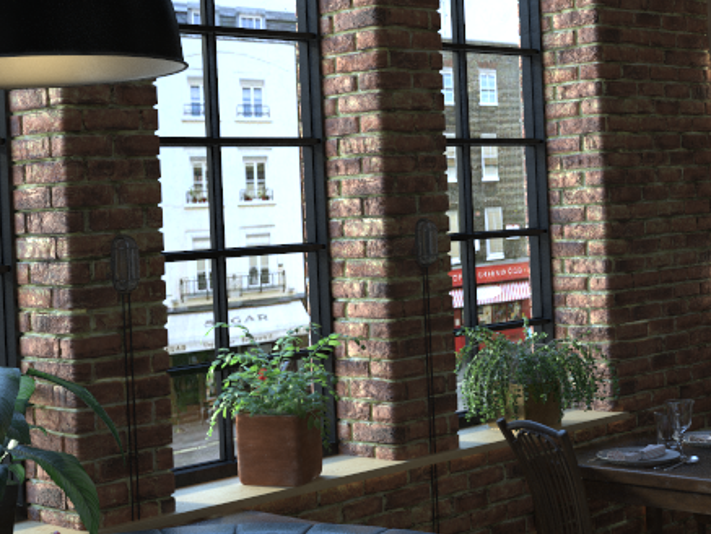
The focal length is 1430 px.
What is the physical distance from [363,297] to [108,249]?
3.68 feet

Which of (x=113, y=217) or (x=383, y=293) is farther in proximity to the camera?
(x=383, y=293)

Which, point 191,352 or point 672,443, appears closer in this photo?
point 191,352

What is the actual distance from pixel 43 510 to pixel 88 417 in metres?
0.31

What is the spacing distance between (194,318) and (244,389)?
0.31m

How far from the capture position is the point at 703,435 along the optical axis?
5203mm

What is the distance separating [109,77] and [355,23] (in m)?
2.04

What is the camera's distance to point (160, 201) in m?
3.83

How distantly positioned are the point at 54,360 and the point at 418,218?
4.60 ft

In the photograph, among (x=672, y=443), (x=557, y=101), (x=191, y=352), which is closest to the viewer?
(x=191, y=352)

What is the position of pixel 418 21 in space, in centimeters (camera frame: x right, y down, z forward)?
(20, -79, 462)

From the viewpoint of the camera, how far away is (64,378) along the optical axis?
3.65 m

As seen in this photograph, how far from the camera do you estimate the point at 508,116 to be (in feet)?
17.9

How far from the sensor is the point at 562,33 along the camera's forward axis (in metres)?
5.47

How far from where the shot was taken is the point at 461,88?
5240 millimetres

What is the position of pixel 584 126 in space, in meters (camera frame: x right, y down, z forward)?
(0.85, -0.53, 5.43)

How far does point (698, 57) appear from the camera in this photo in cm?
589

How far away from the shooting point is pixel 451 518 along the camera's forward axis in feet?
15.5

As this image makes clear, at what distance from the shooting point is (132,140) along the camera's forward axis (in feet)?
12.3

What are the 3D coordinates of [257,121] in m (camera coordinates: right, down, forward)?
(-0.31, -0.46, 4.50)

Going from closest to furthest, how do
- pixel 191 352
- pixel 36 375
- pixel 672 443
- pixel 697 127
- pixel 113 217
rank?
pixel 36 375
pixel 113 217
pixel 191 352
pixel 672 443
pixel 697 127

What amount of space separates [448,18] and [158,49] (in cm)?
306

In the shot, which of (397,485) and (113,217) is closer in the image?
(113,217)
